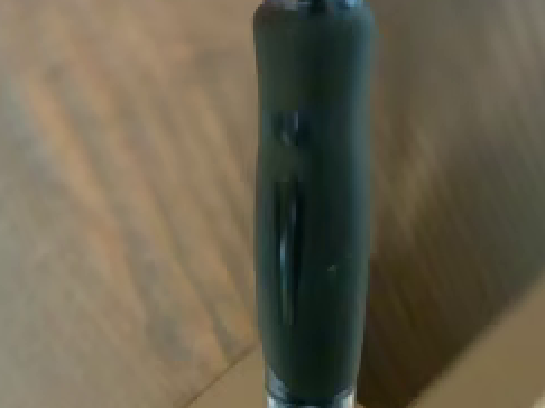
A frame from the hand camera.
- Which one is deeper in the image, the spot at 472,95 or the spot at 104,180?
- The spot at 472,95.
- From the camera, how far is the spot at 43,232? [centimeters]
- 24.3 centimeters.
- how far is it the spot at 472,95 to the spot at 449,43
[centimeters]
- 2.3 centimeters.
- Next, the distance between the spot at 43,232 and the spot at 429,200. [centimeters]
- 15.0 centimeters.
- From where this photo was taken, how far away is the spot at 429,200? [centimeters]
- 29.7 centimeters.
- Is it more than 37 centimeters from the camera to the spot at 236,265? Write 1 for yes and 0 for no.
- 0
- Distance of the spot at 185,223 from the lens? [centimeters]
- 26.0 centimeters.
